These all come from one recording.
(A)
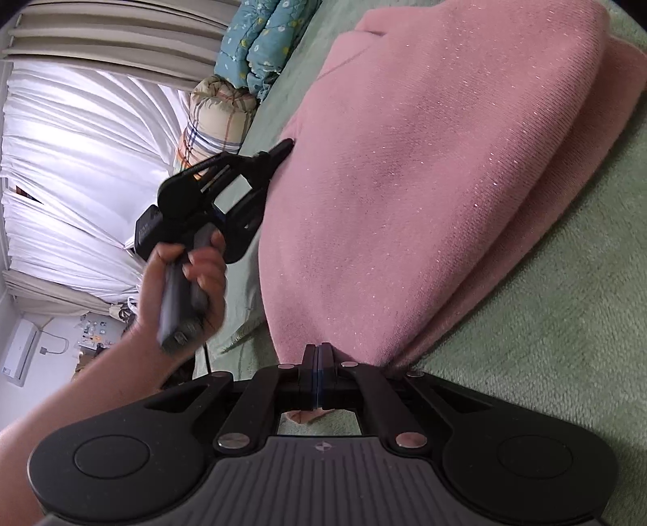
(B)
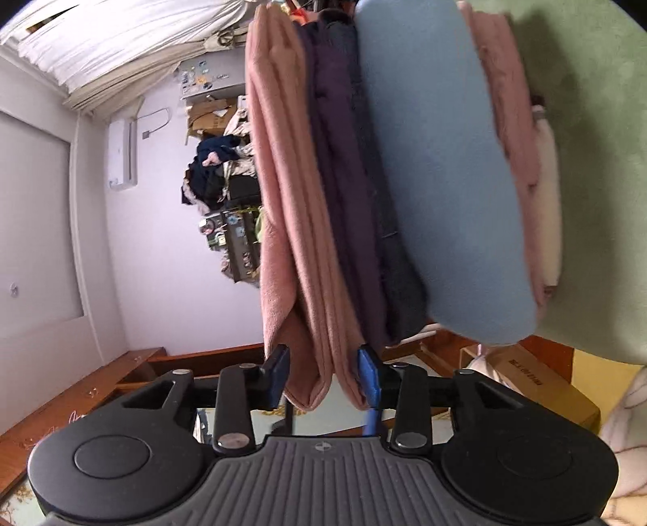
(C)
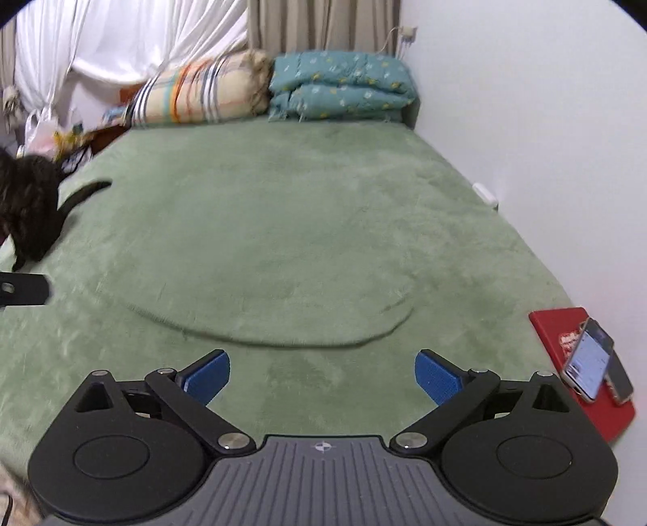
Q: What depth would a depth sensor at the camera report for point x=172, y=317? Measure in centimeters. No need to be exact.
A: About 37 centimetres.
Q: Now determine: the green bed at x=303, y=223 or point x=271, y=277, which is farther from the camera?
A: The green bed at x=303, y=223.
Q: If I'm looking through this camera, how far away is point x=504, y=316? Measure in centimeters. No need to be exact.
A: About 40 centimetres.
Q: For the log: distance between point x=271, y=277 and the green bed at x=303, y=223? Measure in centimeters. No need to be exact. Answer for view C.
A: About 16 centimetres.
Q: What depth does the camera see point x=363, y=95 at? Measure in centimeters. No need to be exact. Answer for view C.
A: About 117 centimetres.
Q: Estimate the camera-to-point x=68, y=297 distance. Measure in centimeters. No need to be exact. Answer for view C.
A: About 38 centimetres.
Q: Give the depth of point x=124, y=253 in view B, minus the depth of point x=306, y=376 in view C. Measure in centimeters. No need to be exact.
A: 223 centimetres.
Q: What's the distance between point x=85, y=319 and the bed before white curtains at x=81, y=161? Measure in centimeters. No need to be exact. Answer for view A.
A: About 163 centimetres.
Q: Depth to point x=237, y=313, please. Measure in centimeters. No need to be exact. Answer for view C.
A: About 39 centimetres.
